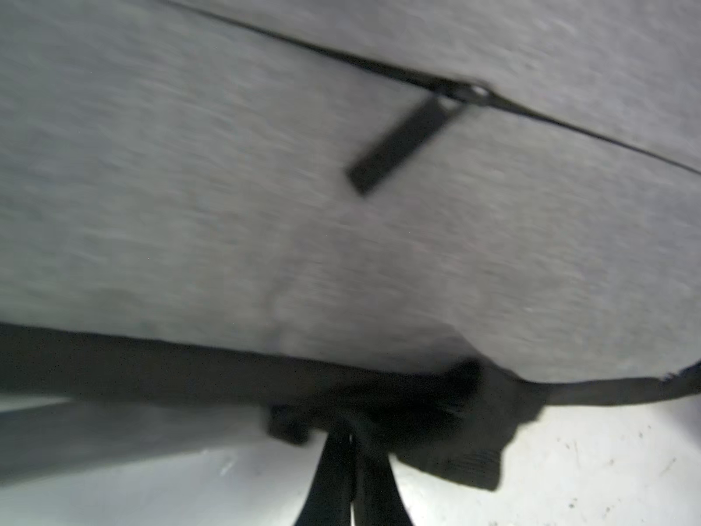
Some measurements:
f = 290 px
The spot at x=456, y=328 lies at roughly 9.9 centimetres from the camera.
The Euclidean distance from the spot at x=456, y=328 to the spot at x=214, y=445 measures 8.8 centimetres.
The distance between the lens and the spot at x=12, y=135 is 6.5 centimetres.
